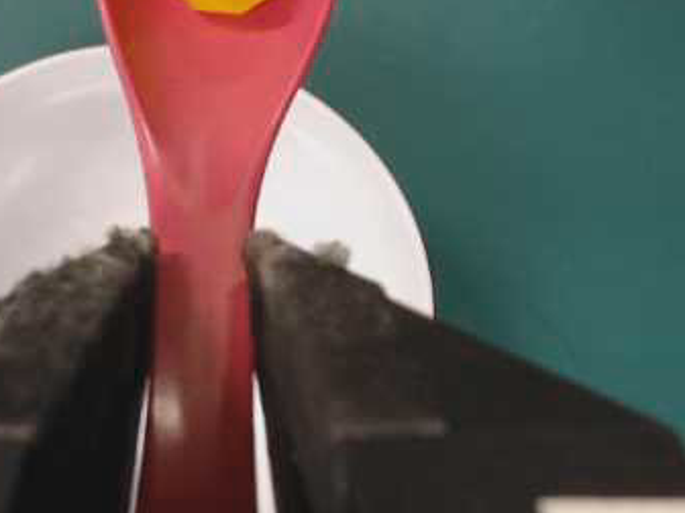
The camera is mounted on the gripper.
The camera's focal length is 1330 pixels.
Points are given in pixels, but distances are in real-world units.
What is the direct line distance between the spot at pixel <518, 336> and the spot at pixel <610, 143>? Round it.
8 centimetres
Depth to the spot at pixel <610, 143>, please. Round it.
46 centimetres
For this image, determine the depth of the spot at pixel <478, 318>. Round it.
42 centimetres
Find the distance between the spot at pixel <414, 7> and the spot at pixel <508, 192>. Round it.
8 centimetres
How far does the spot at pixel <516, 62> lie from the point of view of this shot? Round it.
46 centimetres
